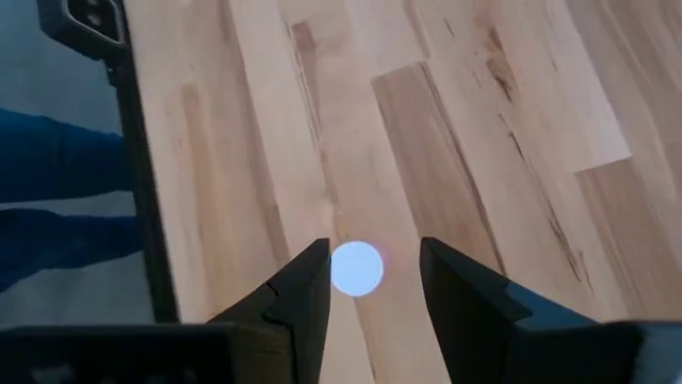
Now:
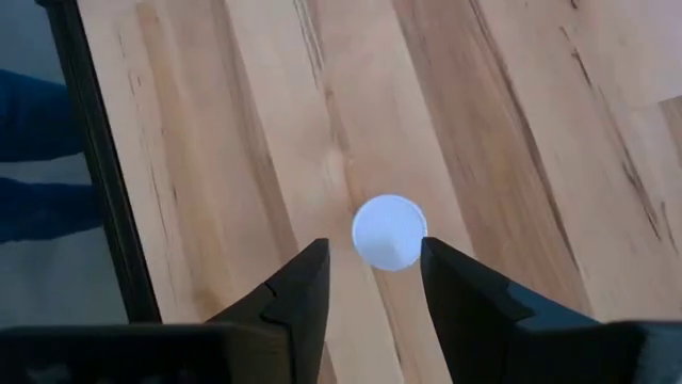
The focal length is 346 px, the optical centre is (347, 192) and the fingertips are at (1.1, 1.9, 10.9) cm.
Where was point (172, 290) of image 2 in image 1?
[194, 314]
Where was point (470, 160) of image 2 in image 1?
[431, 214]
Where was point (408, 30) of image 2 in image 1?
[385, 111]
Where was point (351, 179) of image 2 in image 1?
[338, 227]
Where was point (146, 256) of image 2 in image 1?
[174, 279]
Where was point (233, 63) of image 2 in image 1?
[252, 132]
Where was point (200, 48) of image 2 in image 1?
[228, 119]
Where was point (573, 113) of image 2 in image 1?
[511, 180]
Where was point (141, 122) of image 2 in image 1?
[178, 173]
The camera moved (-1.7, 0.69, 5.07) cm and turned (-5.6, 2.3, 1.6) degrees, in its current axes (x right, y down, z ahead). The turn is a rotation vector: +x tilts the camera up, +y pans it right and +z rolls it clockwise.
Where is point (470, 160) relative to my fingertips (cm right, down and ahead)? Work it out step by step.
Match in image 1: (431, 214)
Lens distortion: small
With the camera's turn undone = (431, 214) rotated by (5.6, -2.3, -1.6) degrees = (416, 178)
Parallax in x = 416 - 470 = -54 px
Pixels from centre = 416 - 347 = 69 px
Depth = (focal length * move right - pixels from centre * move ahead) / parallax = (346 * (-1.7) - 69 * 5.07) / (-54) = (-588.2 - 349.83) / (-54) = -938.03 / (-54) = 17.4 cm
Right of the camera = (x - centre x) * depth / focal length = (470 - 347) * 17.4 / 346 = 6.2 cm
Down from the camera = (y - centre y) * depth / focal length = (160 - 192) * 17.4 / 346 = -1.6 cm
From the fingertips = (right, down, depth) - fingertips = (6.2, -1.6, 17.4) - (1.1, 1.9, 10.9) = (5.1, -3.5, 6.5) cm
Would closing now pinch that exact spot? no
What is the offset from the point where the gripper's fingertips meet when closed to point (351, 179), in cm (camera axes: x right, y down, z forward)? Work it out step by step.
Match in image 1: (338, 227)
Lens distortion: small
With the camera's turn undone = (338, 227) rotated by (5.6, -2.3, -1.6) degrees = (325, 194)
Parallax in x = 325 - 351 = -26 px
Pixels from centre = 325 - 347 = -22 px
Depth = (focal length * move right - pixels from centre * move ahead) / parallax = (346 * (-1.7) - (-22) * 5.07) / (-26) = (-588.2 - (-111.54)) / (-26) = -476.66 / (-26) = 18.3 cm
Right of the camera = (x - centre x) * depth / focal length = (351 - 347) * 18.3 / 346 = 0.2 cm
Down from the camera = (y - centre y) * depth / focal length = (179 - 192) * 18.3 / 346 = -0.7 cm
From the fingertips = (right, down, depth) - fingertips = (0.2, -0.7, 18.3) - (1.1, 1.9, 10.9) = (-0.9, -2.6, 7.4) cm
Would closing now pinch that exact spot? no
